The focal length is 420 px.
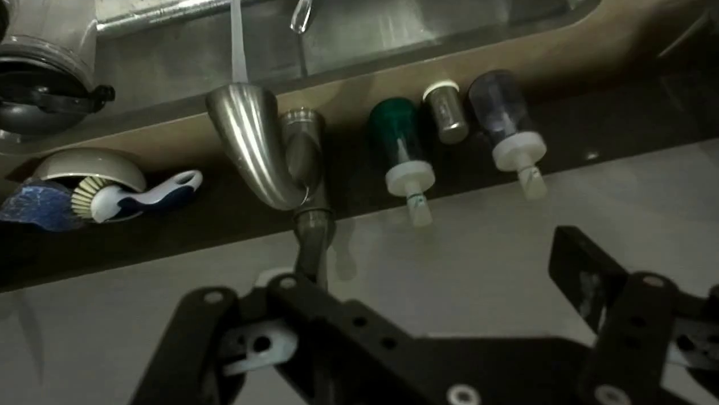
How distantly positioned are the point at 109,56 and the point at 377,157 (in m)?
0.391

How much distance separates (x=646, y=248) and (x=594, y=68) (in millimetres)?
242

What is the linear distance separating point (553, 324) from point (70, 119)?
60.1cm

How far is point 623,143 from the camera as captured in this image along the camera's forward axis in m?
0.570

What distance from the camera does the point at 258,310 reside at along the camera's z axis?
112 millimetres

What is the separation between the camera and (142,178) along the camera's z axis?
1.865 ft

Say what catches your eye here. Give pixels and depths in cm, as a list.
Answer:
- dish brush (110, 204): 54.4 cm
- pale bowl (103, 162): 52.7 cm
- small metal canister (446, 113): 51.4 cm

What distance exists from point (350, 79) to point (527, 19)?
0.228 metres

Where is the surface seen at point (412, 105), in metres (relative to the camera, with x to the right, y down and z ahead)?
(0.068, -0.125, 0.540)

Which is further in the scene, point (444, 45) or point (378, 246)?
point (378, 246)

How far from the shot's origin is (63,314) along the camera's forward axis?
59.1 cm

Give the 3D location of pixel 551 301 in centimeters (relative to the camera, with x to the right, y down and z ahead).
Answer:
(23.7, 12.2, 51.3)

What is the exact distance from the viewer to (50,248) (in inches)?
24.41

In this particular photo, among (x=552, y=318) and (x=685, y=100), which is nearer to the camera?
(x=552, y=318)

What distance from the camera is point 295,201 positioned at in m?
0.358

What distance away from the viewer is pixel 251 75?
0.527 m

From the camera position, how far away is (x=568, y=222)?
0.552m

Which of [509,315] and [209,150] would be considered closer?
[509,315]
